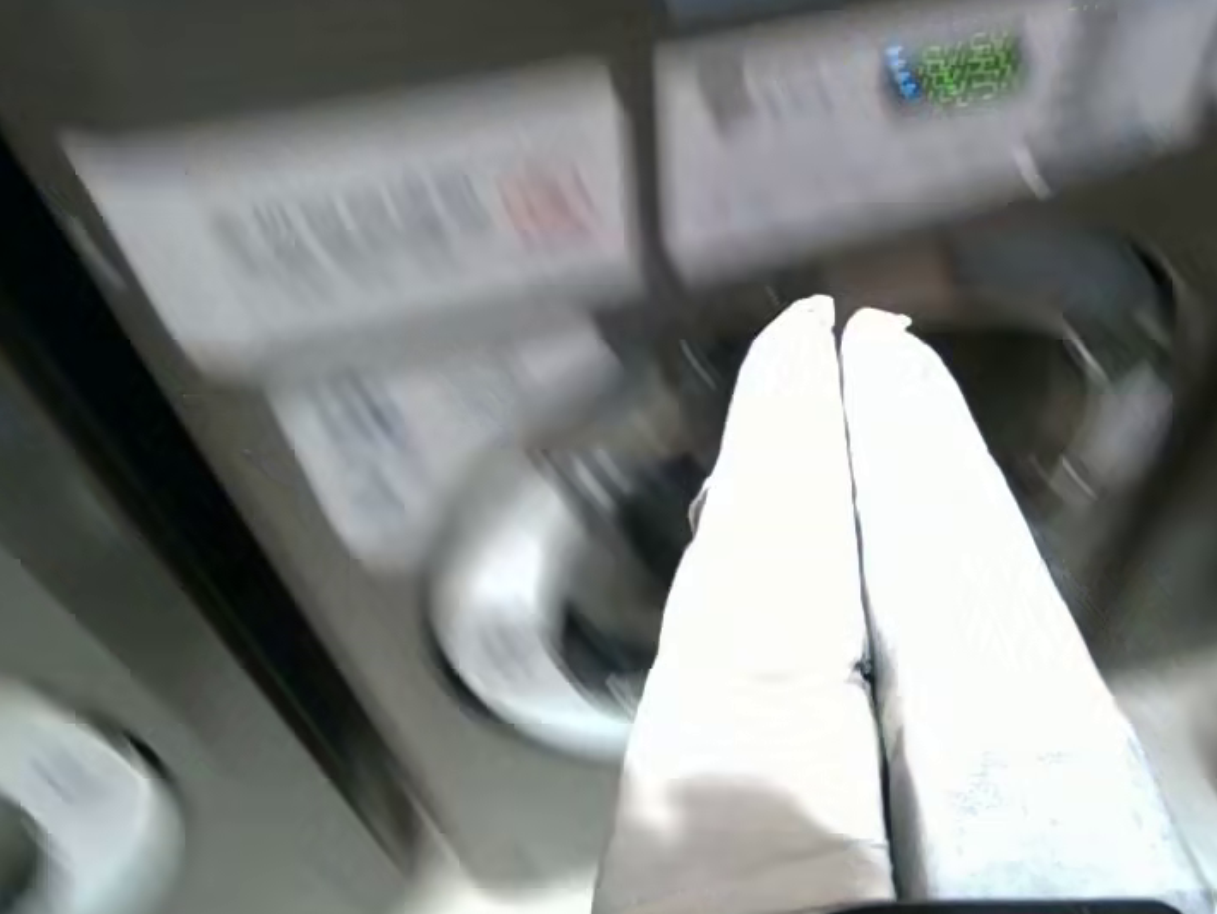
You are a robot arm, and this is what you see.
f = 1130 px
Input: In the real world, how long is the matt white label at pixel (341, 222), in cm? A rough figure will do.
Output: 19
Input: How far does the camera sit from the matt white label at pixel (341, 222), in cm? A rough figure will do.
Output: 43
